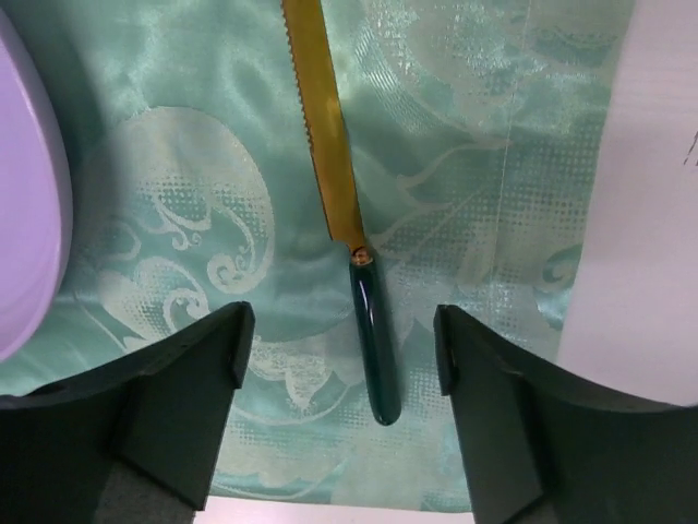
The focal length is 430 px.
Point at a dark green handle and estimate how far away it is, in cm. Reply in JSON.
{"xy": [374, 338], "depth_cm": 17.1}
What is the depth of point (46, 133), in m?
0.128
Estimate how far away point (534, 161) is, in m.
0.143
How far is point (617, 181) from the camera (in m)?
0.145
